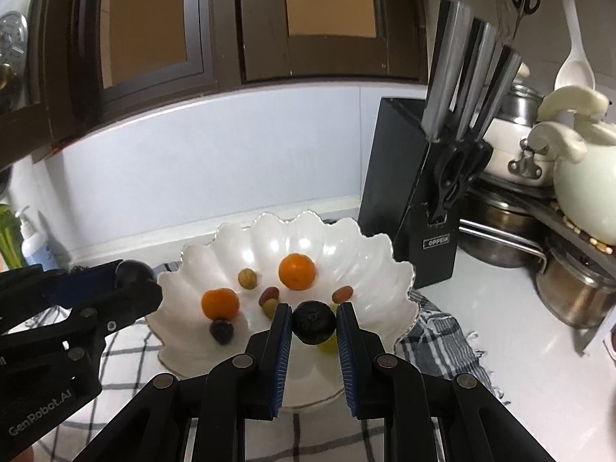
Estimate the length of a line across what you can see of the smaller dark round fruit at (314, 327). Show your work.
Real span ~ 2.2 cm
Opposite edges: (314, 300), (314, 345)
Span in the image = 345 - 300 = 45 px
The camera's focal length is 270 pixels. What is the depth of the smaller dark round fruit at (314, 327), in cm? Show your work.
Distance = focal length * real span / span in the image = 270 * 2.2 / 45 = 13.2 cm
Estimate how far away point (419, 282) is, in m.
0.330
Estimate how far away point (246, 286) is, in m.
0.338
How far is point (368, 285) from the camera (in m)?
0.309
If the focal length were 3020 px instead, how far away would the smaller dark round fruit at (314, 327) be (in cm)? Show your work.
Distance = focal length * real span / span in the image = 3020 * 2.2 / 45 = 147.6 cm
